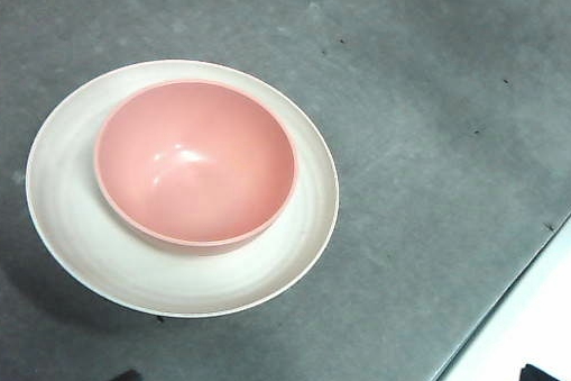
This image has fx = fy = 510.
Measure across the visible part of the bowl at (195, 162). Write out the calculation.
Physical size ≈ 12.4 cm
Opposite edges: (94, 162), (296, 162)
Size in pixels = 296 - 94 = 202 px
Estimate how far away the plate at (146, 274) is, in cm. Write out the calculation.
Physical size ≈ 19.8 cm
Opposite edges: (26, 188), (338, 188)
Size in pixels = 338 - 26 = 312 px
Distance from the camera = focal length × physical size / size in pixels = 510 × 19.8 / 312 = 32.4 cm
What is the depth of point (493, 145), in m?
0.460
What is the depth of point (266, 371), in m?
0.327
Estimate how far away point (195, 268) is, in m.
0.338
